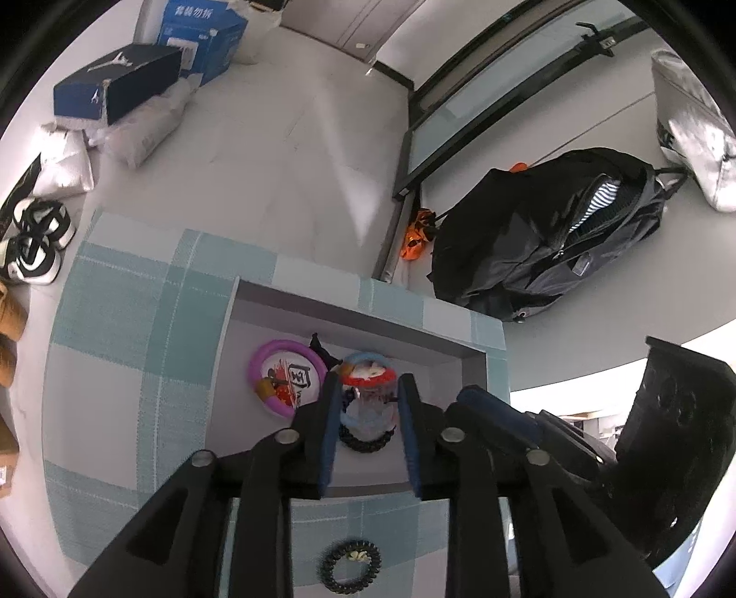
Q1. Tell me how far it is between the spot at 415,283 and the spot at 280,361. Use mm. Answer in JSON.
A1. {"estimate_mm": 691}

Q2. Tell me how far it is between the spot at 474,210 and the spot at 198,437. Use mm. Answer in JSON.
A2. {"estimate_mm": 543}

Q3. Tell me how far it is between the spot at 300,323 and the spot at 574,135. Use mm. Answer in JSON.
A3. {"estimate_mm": 749}

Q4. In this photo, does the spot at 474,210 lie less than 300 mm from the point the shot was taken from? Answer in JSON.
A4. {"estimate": false}

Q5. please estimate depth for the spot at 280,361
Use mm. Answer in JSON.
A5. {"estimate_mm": 171}

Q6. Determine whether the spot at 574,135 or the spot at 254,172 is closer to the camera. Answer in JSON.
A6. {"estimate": "spot at 574,135"}

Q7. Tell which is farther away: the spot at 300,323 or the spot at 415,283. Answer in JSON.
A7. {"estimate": "spot at 415,283"}

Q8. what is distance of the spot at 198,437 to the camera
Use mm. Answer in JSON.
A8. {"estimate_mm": 135}

